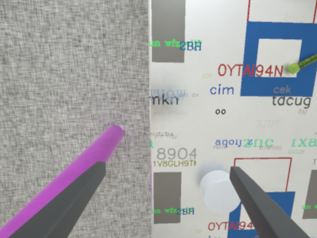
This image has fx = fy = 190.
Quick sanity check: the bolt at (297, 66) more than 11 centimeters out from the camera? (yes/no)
yes
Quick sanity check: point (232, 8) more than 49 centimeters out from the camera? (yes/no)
no
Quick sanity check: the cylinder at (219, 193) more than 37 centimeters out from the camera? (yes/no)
no
